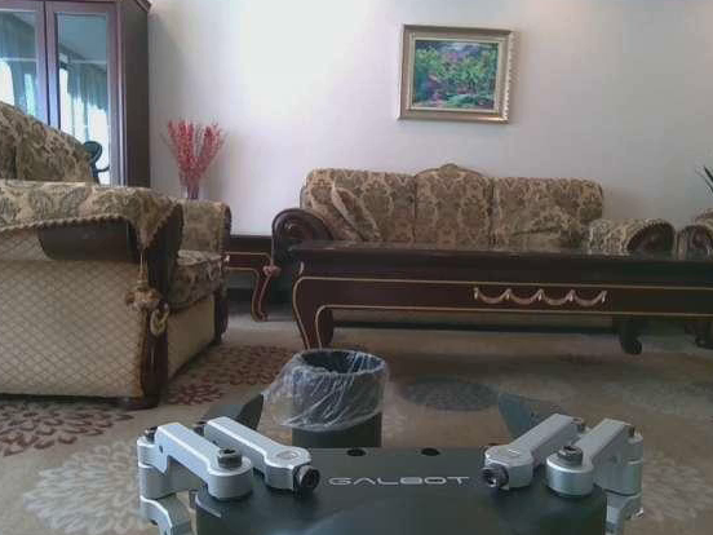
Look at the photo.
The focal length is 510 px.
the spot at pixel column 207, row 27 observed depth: 3.7 metres
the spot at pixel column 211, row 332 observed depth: 2.3 metres
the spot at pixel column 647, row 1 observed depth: 3.7 metres
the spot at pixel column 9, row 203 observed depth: 1.3 metres
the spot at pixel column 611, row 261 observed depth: 1.5 metres
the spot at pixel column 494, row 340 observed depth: 2.7 metres
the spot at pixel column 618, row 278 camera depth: 1.7 metres
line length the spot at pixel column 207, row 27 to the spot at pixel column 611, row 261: 3.3 metres
